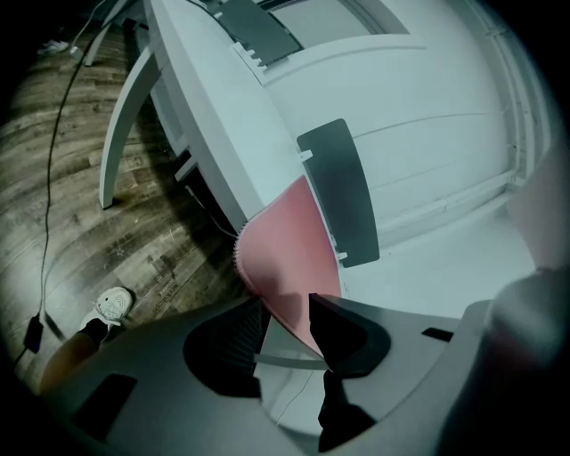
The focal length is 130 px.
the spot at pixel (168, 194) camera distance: 66.0 centimetres
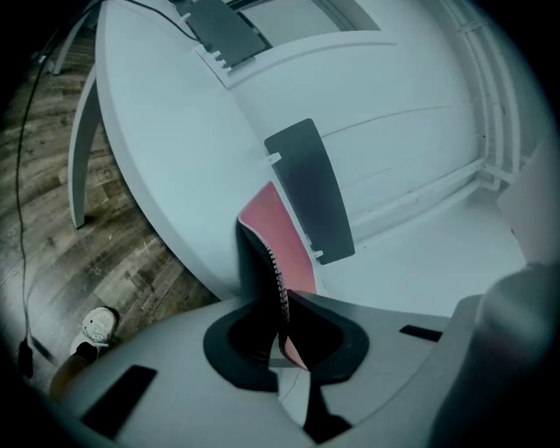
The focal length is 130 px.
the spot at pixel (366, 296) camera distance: 72.2 centimetres
